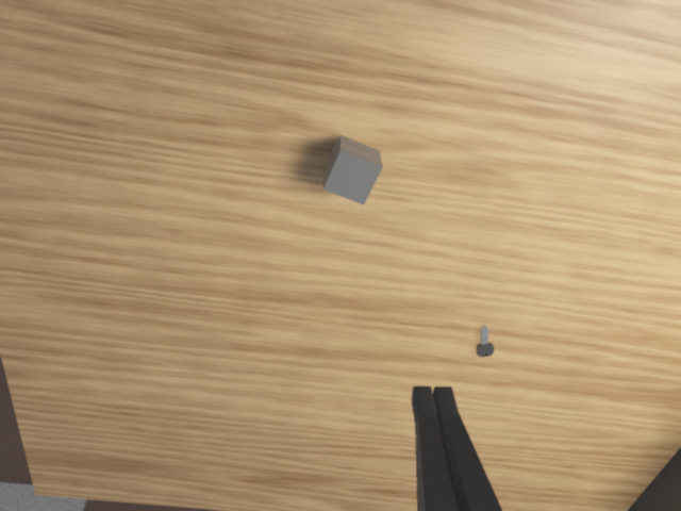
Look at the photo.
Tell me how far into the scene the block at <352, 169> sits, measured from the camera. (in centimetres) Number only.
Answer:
41.5
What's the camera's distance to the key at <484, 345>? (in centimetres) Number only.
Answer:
57.0
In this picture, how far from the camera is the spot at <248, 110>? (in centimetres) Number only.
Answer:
42.5
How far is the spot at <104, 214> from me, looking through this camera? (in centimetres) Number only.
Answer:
47.5
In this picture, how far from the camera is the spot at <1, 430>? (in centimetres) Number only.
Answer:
200.6
